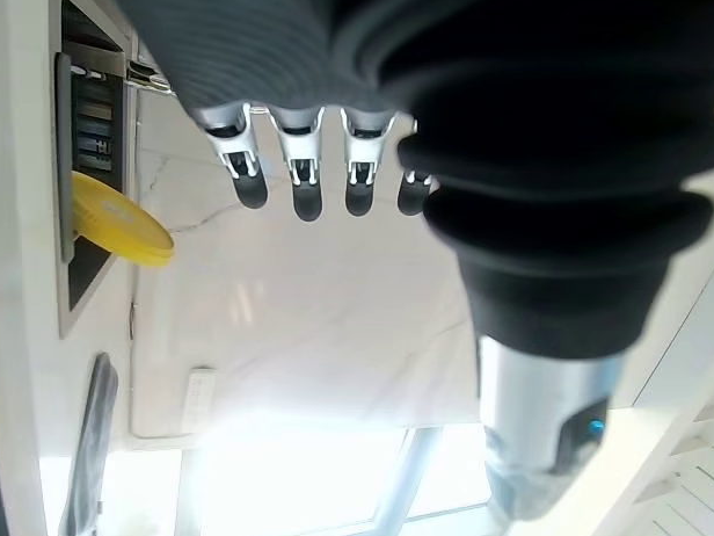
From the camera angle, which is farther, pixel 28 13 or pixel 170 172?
pixel 170 172

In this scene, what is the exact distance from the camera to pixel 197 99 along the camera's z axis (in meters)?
0.092

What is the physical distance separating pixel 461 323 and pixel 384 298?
0.346 m

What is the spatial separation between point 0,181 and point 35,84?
100 millimetres

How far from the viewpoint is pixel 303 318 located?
3.353 feet

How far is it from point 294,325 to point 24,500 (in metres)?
0.693

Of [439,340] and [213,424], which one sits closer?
[213,424]

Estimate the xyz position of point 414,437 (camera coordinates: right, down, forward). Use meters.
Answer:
(0.239, 0.719, 1.476)

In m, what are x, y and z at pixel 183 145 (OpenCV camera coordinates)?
(-0.366, -0.257, 0.772)

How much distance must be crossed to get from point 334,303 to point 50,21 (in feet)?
2.655

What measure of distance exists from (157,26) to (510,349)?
86mm

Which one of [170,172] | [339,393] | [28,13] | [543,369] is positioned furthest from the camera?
[339,393]

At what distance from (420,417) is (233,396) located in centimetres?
72.9

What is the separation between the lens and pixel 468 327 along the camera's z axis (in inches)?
50.30

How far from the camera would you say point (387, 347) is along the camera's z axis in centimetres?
117.8

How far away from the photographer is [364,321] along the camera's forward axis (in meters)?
1.103

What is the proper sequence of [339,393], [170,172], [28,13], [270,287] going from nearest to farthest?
[28,13]
[170,172]
[270,287]
[339,393]

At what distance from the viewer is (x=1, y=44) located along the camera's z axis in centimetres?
25.4

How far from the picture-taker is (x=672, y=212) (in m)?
0.056

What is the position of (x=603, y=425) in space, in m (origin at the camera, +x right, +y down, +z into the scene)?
(0.044, 0.028, 0.062)

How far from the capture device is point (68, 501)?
1.469 ft

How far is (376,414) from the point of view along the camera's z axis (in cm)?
128.5

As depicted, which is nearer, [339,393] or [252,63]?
[252,63]
